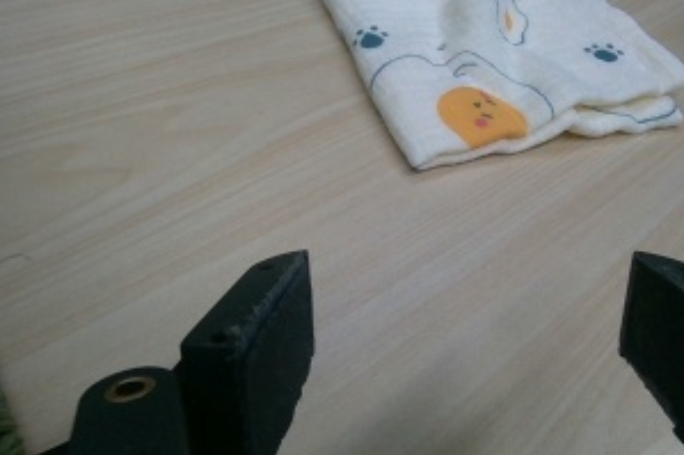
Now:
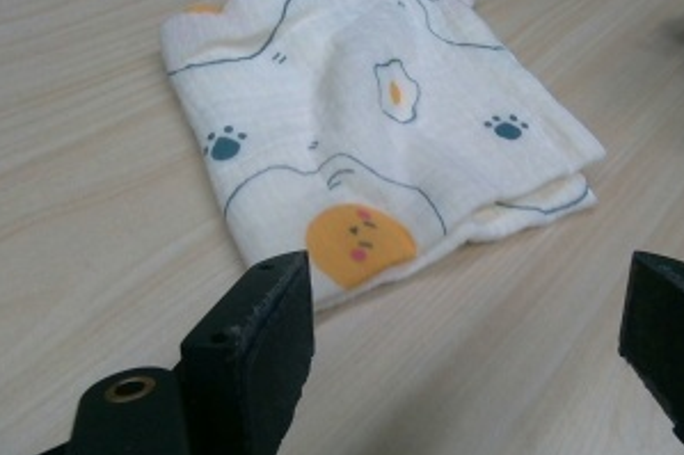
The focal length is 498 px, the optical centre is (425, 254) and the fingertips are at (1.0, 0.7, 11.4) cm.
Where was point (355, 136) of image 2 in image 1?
[478, 39]
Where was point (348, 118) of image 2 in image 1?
[472, 25]
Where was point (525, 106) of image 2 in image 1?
[620, 38]
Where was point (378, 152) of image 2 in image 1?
[496, 54]
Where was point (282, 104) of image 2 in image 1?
[415, 18]
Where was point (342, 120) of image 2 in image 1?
[467, 27]
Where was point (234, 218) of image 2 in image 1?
[379, 87]
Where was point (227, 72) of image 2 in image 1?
out of view
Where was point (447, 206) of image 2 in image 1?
[556, 96]
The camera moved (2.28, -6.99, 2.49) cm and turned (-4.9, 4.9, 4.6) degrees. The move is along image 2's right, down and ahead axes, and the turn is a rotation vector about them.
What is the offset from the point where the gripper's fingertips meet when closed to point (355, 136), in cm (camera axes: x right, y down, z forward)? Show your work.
Match in image 1: (478, 39)
Lens distortion: small
Without the rotation = (478, 39) rotated by (4.9, -4.9, -4.6) degrees = (417, -15)
Parallax in y = -15 - 136 = -151 px
Pixels from centre = -15 - 254 = -269 px
Depth = (focal length * move down - pixels from centre * move ahead) / parallax = (498 * (-6.99) - (-269) * 2.49) / (-151) = (-3481.02 - (-669.81)) / (-151) = -2811.21 / (-151) = 18.6 cm
Right of the camera = (x - centre x) * depth / focal length = (355 - 425) * 18.6 / 498 = -2.6 cm
Down from the camera = (y - centre y) * depth / focal length = (136 - 254) * 18.6 / 498 = -4.4 cm
Offset = (right, down, depth) - fingertips = (-2.6, -4.4, 18.6) - (1.0, 0.7, 11.4) = (-3.6, -5.1, 7.2) cm
Would closing now pinch that exact spot? no
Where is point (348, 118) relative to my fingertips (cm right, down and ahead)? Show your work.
Match in image 1: (472, 25)
Lens distortion: small
Without the rotation = (472, 25) rotated by (4.9, -4.9, -4.6) degrees = (409, -30)
Parallax in y = -30 - 118 = -148 px
Pixels from centre = -30 - 254 = -284 px
Depth = (focal length * move down - pixels from centre * move ahead) / parallax = (498 * (-6.99) - (-284) * 2.49) / (-148) = (-3481.02 - (-707.16)) / (-148) = -2773.86 / (-148) = 18.7 cm
Right of the camera = (x - centre x) * depth / focal length = (348 - 425) * 18.7 / 498 = -2.9 cm
Down from the camera = (y - centre y) * depth / focal length = (118 - 254) * 18.7 / 498 = -5.1 cm
Offset = (right, down, depth) - fingertips = (-2.9, -5.1, 18.7) - (1.0, 0.7, 11.4) = (-3.9, -5.8, 7.3) cm
Would closing now pinch that exact spot? no
